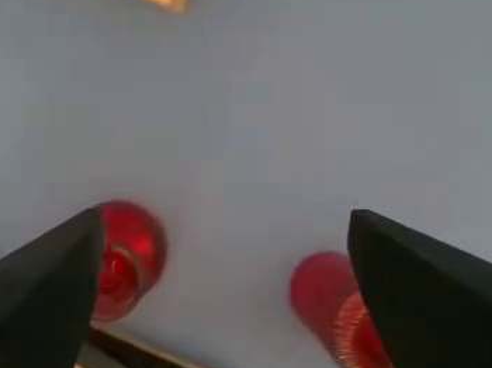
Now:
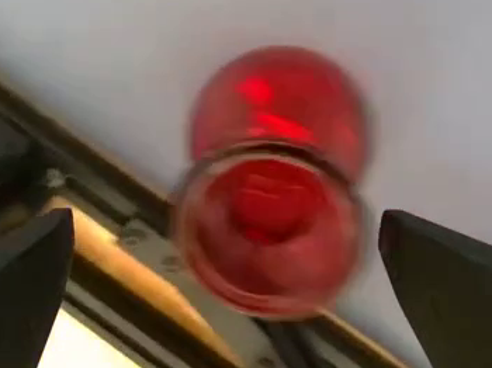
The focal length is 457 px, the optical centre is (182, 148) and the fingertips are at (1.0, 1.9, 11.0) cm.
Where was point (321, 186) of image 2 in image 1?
[132, 271]
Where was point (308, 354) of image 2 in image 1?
out of view
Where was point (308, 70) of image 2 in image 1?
[132, 211]
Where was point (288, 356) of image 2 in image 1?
out of view
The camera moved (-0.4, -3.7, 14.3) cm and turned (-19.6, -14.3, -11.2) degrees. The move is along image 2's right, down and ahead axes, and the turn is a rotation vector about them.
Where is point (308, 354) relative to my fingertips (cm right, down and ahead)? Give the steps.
Match in image 1: out of view, so can't triangulate
Depth by eye: about 18.5 cm
Right of the camera = (x - centre x) * depth / focal length = (308 - 182) * 18.5 / 457 = 5.1 cm
Down from the camera = (y - centre y) * depth / focal length = (354 - 148) * 18.5 / 457 = 8.3 cm
Offset = (right, down, depth) - fingertips = (5.1, 8.3, 18.5) - (1.0, 1.9, 11.0) = (4.1, 6.4, 7.5) cm
Between the fingers? no
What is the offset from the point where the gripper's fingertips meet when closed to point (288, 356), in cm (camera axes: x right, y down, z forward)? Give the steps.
Match in image 1: out of view, so can't triangulate
Depth by eye: about 18.0 cm
Right of the camera = (x - centre x) * depth / focal length = (288 - 182) * 18.0 / 457 = 4.2 cm
Down from the camera = (y - centre y) * depth / focal length = (356 - 148) * 18.0 / 457 = 8.2 cm
Offset = (right, down, depth) - fingertips = (4.2, 8.2, 18.0) - (1.0, 1.9, 11.0) = (3.2, 6.3, 7.0) cm
Between the fingers? no
